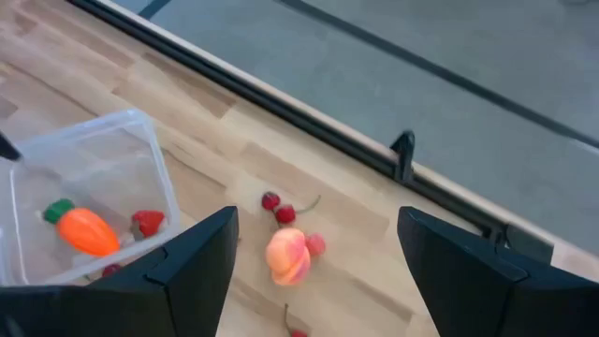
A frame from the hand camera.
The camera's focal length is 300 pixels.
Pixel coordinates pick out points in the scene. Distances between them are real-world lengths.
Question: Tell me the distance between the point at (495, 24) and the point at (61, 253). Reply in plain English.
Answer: Best guess: 247.4 cm.

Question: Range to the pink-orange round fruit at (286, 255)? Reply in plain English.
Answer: I'd say 34.2 cm.

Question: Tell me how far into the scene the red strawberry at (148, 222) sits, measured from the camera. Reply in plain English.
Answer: I'd say 37.5 cm.

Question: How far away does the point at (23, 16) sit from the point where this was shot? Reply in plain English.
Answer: Approximately 50.2 cm.

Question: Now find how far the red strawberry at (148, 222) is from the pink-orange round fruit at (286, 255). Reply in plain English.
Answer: ~17.8 cm

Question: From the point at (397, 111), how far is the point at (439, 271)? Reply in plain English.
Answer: Approximately 163.8 cm.

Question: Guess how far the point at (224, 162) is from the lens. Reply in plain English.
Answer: It's about 42.2 cm away.

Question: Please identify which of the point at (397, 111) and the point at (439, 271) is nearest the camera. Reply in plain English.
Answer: That would be the point at (439, 271).

